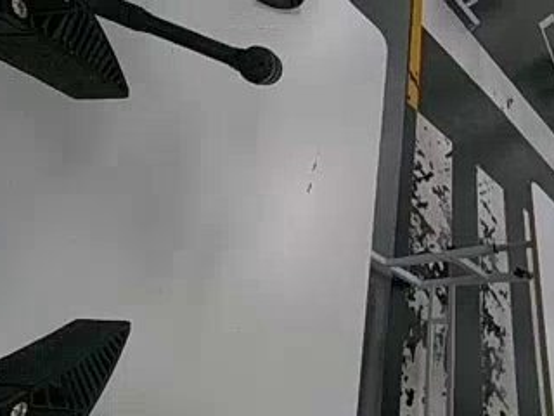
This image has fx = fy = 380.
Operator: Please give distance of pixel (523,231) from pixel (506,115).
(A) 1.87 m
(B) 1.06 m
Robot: (B)
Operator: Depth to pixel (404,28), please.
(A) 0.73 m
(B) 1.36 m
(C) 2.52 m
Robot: (C)
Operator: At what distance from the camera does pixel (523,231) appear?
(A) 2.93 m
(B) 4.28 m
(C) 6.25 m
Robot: (A)
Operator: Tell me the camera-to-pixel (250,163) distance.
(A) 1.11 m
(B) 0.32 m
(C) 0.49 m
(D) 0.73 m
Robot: (C)
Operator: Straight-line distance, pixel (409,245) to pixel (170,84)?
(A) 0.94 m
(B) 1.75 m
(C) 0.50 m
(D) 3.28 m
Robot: (B)
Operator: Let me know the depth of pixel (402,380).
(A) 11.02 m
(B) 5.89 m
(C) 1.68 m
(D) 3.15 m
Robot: (C)
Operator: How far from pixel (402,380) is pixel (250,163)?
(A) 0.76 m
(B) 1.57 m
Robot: (B)
